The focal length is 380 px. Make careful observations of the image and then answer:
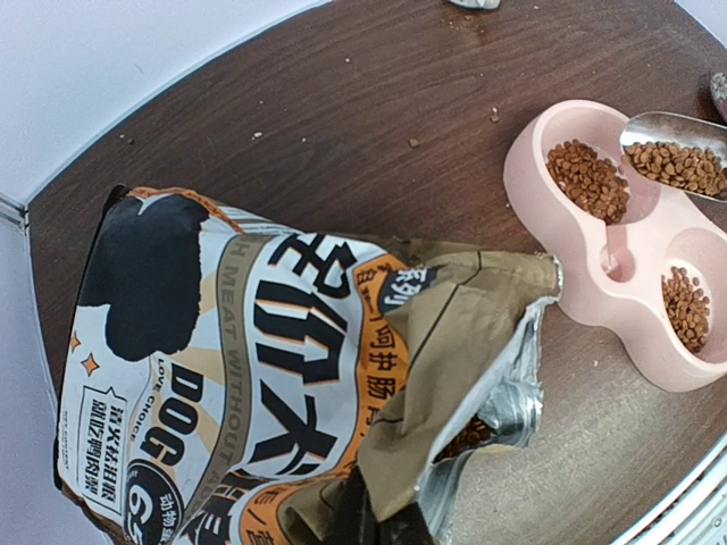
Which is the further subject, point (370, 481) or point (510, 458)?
point (510, 458)

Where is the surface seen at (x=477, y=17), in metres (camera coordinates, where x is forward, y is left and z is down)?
(0.400, -0.135, -0.345)

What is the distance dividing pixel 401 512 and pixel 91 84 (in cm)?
57.7

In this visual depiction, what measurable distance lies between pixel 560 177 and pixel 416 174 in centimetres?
13.7

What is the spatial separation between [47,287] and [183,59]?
0.353m

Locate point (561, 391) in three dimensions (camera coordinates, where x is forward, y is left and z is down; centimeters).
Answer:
(28.4, -15.7, 8.9)

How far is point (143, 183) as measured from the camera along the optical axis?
0.381 m

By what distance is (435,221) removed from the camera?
0.332 metres

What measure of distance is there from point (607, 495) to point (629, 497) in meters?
0.026

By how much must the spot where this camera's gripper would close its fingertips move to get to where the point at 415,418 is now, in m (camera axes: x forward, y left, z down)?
(0.000, -0.010, -0.019)

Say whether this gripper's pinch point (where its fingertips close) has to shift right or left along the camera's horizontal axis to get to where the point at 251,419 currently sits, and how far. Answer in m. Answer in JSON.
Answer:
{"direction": "left", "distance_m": 0.052}

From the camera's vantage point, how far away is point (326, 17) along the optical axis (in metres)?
0.422

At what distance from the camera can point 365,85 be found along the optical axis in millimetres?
381

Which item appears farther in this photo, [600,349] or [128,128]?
[128,128]

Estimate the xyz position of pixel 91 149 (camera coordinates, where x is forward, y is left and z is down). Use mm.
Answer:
(413, 394, -189)

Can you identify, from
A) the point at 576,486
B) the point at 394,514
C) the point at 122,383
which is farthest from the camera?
the point at 576,486

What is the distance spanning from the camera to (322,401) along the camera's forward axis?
0.143 metres

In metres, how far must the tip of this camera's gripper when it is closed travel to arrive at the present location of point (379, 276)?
0.081

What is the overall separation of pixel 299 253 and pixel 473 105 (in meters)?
0.299

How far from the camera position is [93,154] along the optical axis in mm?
409

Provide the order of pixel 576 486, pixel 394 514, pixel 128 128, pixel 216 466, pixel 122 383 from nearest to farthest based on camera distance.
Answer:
1. pixel 394 514
2. pixel 216 466
3. pixel 122 383
4. pixel 576 486
5. pixel 128 128

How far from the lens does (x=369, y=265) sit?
0.156 m

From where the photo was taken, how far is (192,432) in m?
0.151

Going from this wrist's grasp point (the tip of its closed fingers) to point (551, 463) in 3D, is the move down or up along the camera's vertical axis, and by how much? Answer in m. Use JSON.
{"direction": "down", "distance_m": 0.095}

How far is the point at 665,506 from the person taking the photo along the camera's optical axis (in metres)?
0.241

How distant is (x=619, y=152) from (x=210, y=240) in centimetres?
36.7
